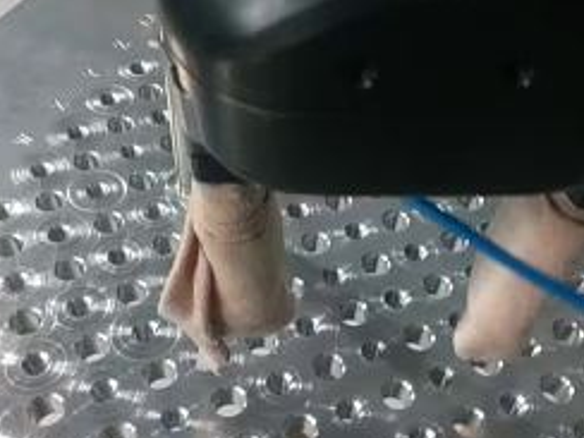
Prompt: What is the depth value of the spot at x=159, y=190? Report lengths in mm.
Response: Roughly 238 millimeters.

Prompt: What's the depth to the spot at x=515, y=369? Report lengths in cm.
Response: Roughly 19.9 centimeters from the viewpoint.

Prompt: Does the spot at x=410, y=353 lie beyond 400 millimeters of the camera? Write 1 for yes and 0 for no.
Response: 0

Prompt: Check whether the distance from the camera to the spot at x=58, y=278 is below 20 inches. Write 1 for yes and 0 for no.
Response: 1

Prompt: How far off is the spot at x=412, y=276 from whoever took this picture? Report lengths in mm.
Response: Roughly 219 millimeters.

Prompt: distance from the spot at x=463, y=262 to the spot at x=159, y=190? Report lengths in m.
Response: The distance is about 0.100 meters.

